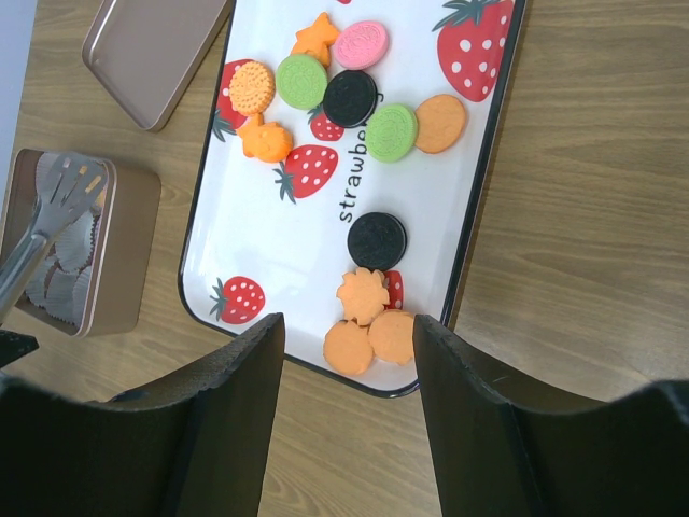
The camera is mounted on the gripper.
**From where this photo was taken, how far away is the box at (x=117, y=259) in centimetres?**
42.4 centimeters

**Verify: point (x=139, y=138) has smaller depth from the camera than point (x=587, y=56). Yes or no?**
no

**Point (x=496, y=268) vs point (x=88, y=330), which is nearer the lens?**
point (x=496, y=268)

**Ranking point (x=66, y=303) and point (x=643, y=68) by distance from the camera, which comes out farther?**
point (x=66, y=303)

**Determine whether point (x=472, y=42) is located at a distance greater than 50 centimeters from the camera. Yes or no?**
no

